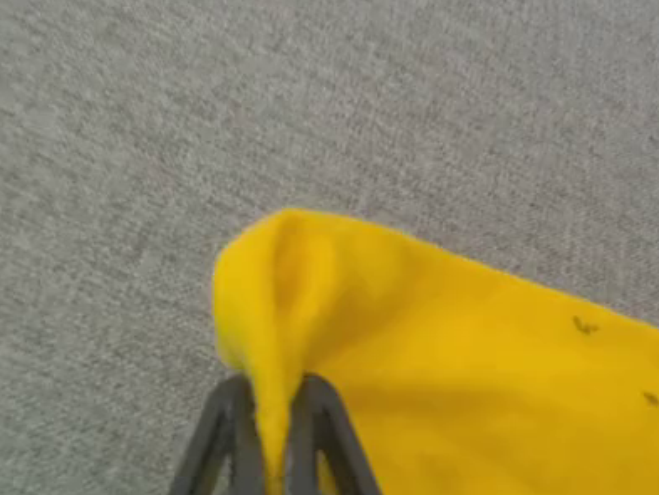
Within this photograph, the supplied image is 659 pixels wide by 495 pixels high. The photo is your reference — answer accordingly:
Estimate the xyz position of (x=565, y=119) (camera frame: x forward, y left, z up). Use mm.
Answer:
(194, -54, 29)

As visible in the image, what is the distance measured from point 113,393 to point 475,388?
2.21 inches

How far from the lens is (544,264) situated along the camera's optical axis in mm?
170

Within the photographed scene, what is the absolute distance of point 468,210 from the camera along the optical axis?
0.555 ft

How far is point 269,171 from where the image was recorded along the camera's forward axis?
0.155 m

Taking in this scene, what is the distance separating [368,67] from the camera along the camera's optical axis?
0.177 meters

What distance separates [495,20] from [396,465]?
0.124 metres

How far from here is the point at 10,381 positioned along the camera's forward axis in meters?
0.123

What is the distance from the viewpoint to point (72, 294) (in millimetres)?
132

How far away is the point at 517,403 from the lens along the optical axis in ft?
0.396

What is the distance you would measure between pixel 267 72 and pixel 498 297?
0.069m

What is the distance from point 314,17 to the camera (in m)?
0.178

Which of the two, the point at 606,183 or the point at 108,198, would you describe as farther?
the point at 606,183

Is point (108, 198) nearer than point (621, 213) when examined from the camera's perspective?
Yes

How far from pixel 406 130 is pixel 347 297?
68 millimetres

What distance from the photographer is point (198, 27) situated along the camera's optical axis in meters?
0.165

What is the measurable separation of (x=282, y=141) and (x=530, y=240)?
0.055m

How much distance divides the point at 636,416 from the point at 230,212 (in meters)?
0.076

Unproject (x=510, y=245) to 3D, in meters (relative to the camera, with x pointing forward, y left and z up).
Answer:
(0.169, -0.037, 0.000)

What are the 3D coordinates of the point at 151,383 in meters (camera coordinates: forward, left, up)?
(0.130, 0.029, -0.022)
